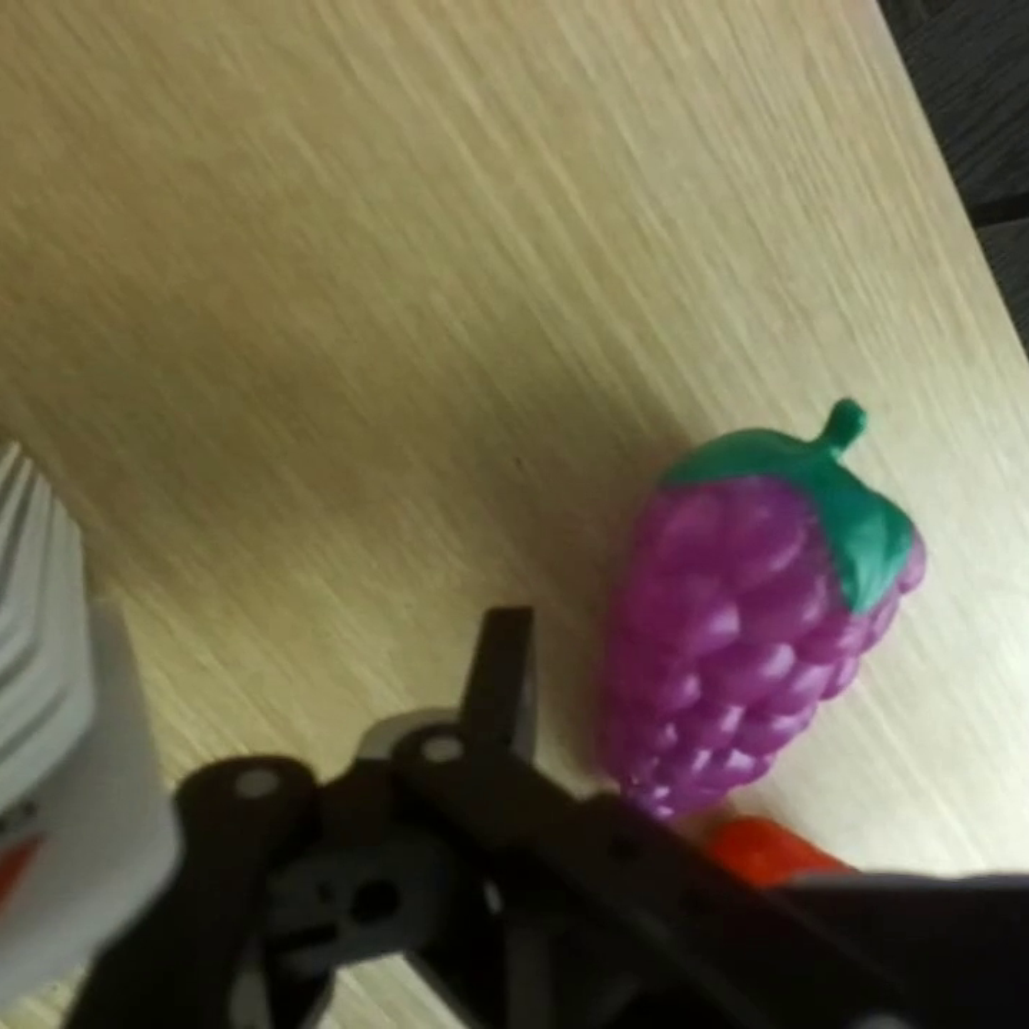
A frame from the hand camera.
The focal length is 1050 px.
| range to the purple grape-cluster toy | 0.164 meters |
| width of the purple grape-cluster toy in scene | 0.065 meters |
